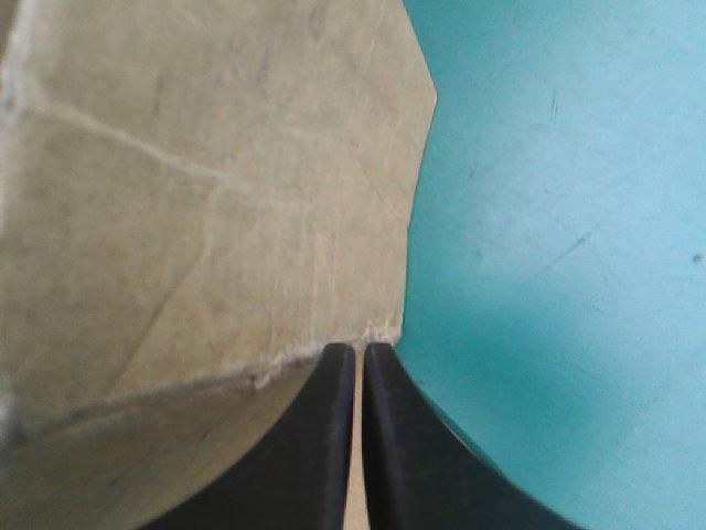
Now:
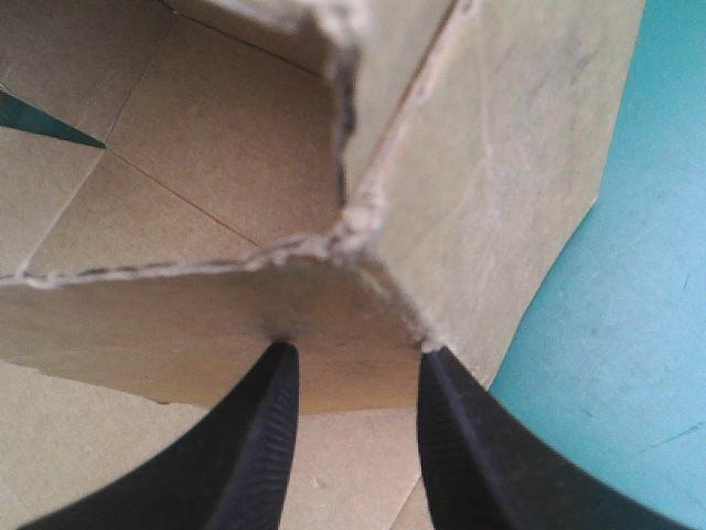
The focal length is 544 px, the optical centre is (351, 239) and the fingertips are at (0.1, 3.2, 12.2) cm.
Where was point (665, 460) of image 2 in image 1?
[559, 279]
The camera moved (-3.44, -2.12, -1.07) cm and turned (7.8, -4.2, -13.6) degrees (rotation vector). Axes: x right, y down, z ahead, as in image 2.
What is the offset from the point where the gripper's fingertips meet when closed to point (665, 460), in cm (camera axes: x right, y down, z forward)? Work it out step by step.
Match in image 1: (559, 279)
Lens distortion: small
With the camera's turn undone = (559, 279) rotated by (-7.8, 4.2, 13.6) degrees = (587, 412)
Shift in x = 587 − 665 = -78 px
Pixels from centre = 587 − 351 = 236 px
Depth = (focal length × move right − pixels from centre × move ahead) ÷ shift = (544 × (-3.44) − 236 × (-1.07)) ÷ (-78) = (-1871.36 − (-252.52)) ÷ (-78) = -1618.84 ÷ (-78) = 20.8 cm
Right of the camera = (x − centre x) × depth ÷ focal length = (665 − 351) × 20.8 ÷ 544 = 12.0 cm
Down from the camera = (y − centre y) × depth ÷ focal length = (460 − 239) × 20.8 ÷ 544 = 8.5 cm
From the fingertips = (right, down, depth) − fingertips = (12.0, 8.5, 20.8) − (0.1, 3.2, 12.2) = (11.9, 5.3, 8.6) cm
Would the fingertips close on that exact spot? no
